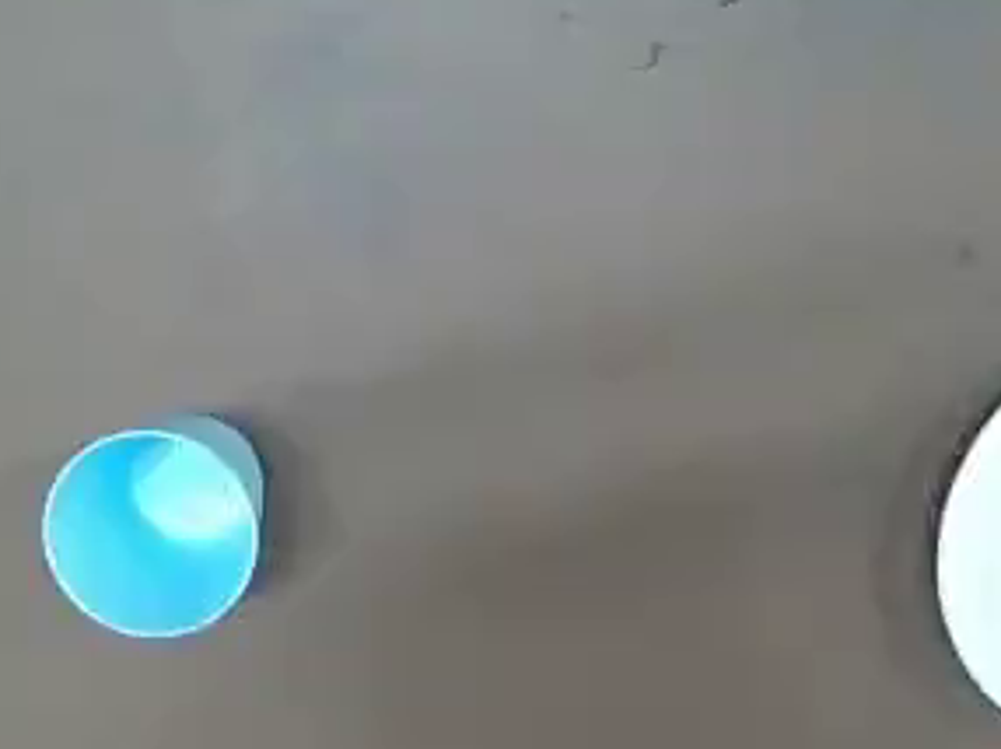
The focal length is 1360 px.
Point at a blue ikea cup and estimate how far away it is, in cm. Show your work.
Position in the image: (152, 519)
Opposite edges: (152, 428), (152, 638)
Size in the image = 638 - 428 = 210 px
True size: about 8.2 cm
Depth = focal length * true size / size in the image = 1360 * 8.2 / 210 = 53.1 cm
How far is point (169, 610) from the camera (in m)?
0.53
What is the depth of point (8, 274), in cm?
53.7
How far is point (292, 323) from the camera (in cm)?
54.0
